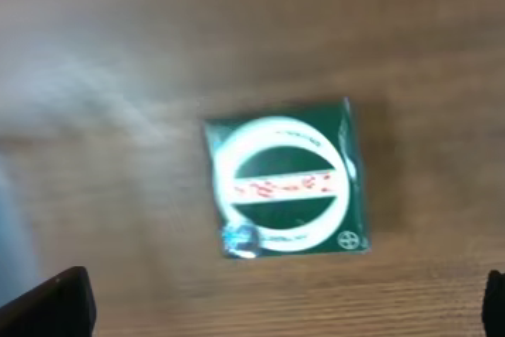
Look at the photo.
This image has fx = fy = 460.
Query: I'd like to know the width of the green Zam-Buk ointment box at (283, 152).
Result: Around 64 mm.
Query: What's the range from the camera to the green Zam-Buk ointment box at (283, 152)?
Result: Around 192 mm.
